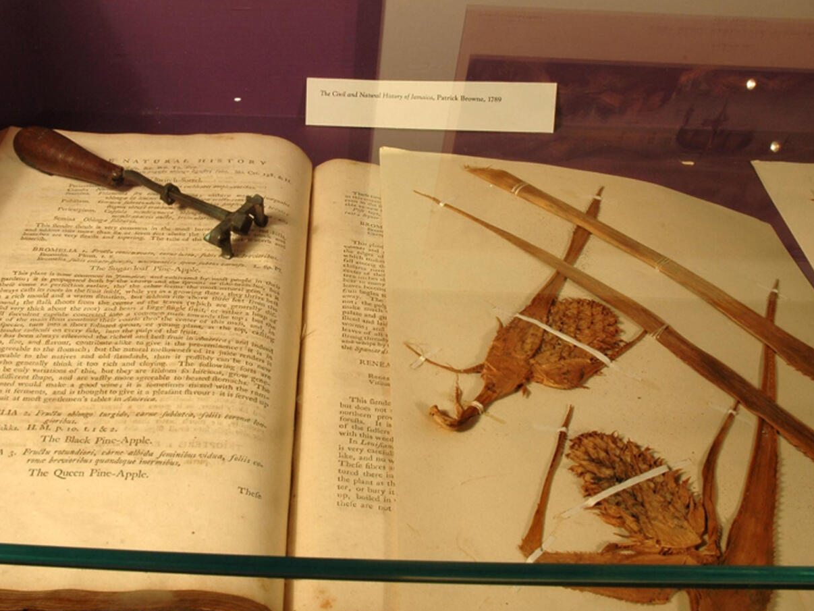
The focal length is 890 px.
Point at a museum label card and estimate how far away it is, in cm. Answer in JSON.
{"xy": [431, 104], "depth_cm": 65.4}
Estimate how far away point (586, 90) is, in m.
0.667
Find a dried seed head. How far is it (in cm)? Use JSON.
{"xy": [640, 501], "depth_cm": 48.2}
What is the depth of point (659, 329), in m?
0.565
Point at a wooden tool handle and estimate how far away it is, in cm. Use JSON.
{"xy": [64, 157], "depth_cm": 63.5}
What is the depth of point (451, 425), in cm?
51.4
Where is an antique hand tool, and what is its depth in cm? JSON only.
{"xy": [115, 176], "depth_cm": 62.8}
